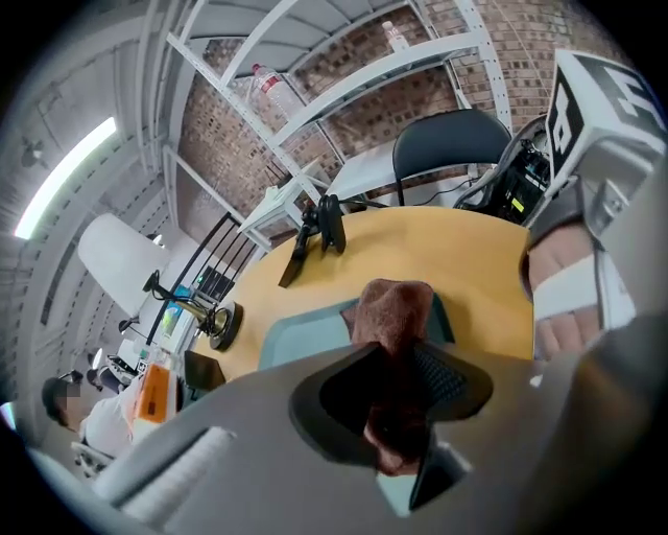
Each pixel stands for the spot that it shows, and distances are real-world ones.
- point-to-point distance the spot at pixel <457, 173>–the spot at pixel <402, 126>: 54cm
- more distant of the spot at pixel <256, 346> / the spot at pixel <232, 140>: the spot at pixel <232, 140>
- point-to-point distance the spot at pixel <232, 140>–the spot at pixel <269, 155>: 54cm
